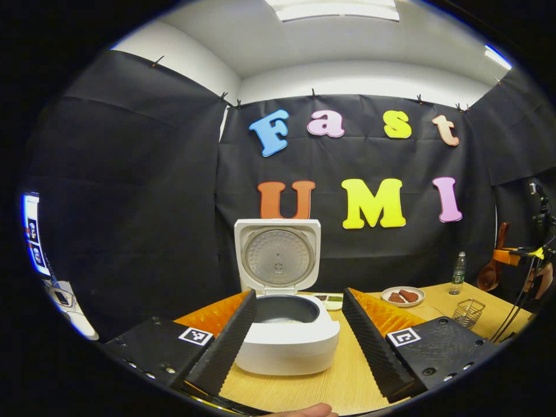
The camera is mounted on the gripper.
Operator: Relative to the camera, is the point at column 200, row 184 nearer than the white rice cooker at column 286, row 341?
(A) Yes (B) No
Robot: (B)
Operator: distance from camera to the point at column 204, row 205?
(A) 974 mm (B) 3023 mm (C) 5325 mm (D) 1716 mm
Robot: (A)
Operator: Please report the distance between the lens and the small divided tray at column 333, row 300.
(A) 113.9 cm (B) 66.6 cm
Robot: (B)
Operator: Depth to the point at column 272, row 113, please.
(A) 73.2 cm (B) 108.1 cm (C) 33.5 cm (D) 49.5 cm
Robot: (B)
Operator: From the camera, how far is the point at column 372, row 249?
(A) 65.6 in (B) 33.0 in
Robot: (B)
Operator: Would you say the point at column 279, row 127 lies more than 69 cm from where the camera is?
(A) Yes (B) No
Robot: (A)
